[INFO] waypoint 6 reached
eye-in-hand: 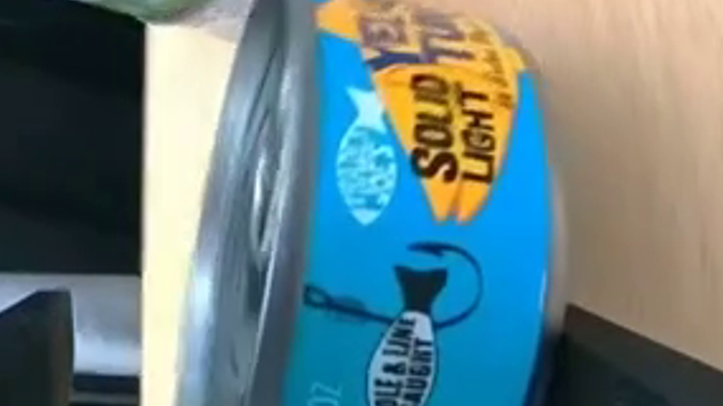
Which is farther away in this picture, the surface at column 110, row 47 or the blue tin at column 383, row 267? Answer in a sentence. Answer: Between the blue tin at column 383, row 267 and the surface at column 110, row 47, the one that lies farther from the camera is the surface at column 110, row 47.
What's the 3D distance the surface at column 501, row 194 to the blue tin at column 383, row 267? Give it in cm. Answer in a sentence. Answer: The direct distance between the surface at column 501, row 194 and the blue tin at column 383, row 267 works out to 1.6 centimeters.
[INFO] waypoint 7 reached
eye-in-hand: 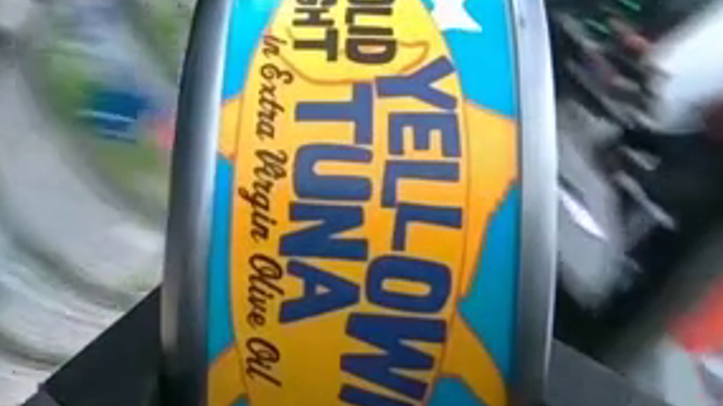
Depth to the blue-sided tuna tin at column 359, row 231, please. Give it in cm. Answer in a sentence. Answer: Seen from the camera, the blue-sided tuna tin at column 359, row 231 lies at a depth of 7.2 centimeters.
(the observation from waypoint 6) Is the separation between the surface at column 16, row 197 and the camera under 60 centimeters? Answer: No
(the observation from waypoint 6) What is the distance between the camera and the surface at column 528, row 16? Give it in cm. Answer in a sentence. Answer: The estimated depth of the surface at column 528, row 16 from the camera is 14.6 centimeters.
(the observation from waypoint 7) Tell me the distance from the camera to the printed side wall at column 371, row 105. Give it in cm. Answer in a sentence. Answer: Relative to the camera, the printed side wall at column 371, row 105 sits at a depth of 7.4 centimeters.
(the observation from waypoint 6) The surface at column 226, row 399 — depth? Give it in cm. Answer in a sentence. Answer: The camera is separated from the surface at column 226, row 399 by 10.7 centimeters.
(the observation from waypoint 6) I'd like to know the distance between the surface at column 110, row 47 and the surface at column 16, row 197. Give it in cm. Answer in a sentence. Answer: The distance of the surface at column 110, row 47 from the surface at column 16, row 197 is about 36.8 centimeters.
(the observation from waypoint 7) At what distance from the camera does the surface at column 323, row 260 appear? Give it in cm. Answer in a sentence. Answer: As far as I can tell, the surface at column 323, row 260 is 7.2 centimeters from the camera.
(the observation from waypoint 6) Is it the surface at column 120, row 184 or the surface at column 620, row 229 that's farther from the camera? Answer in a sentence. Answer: Of the pair the surface at column 120, row 184 and the surface at column 620, row 229, the one farther out is the surface at column 120, row 184.
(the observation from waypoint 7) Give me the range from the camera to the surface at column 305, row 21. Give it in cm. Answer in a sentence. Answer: From the lens, the surface at column 305, row 21 is about 7.8 centimeters away.
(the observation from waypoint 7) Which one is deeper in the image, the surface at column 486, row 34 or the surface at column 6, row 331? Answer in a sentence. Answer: Seen from the camera, of the surface at column 6, row 331 and the surface at column 486, row 34 the further one is the surface at column 6, row 331.
